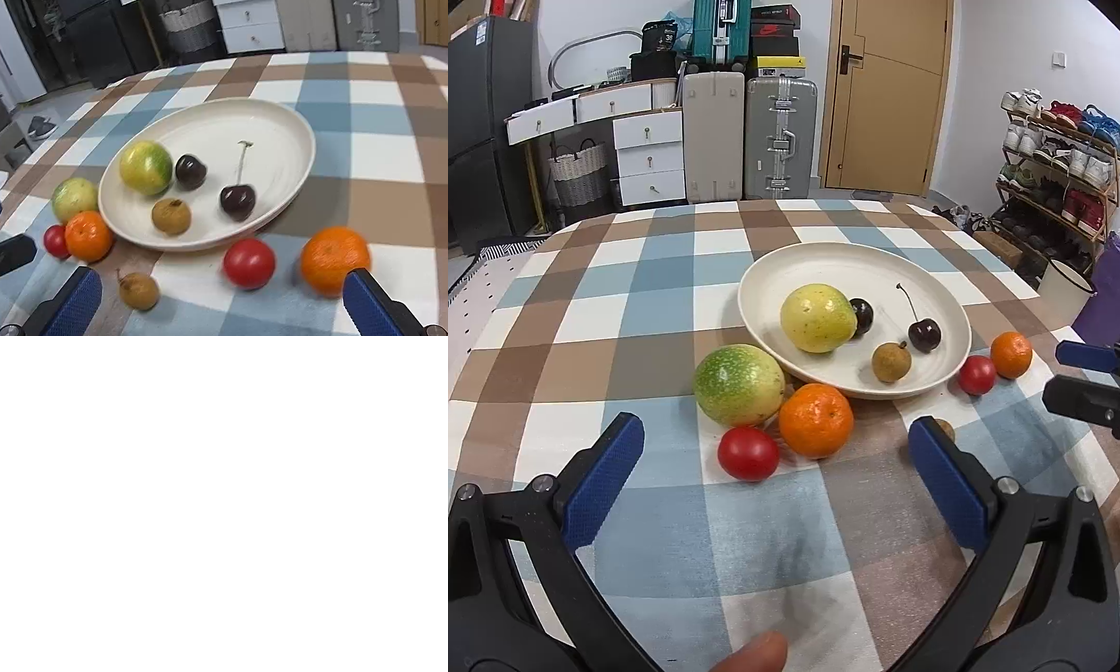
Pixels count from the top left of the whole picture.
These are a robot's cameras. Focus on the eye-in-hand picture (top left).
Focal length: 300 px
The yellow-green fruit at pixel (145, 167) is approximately 1.8 inches in width.
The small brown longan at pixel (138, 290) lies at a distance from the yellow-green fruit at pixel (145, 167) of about 4.0 inches.
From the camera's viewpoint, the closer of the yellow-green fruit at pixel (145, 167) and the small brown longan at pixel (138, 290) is the small brown longan.
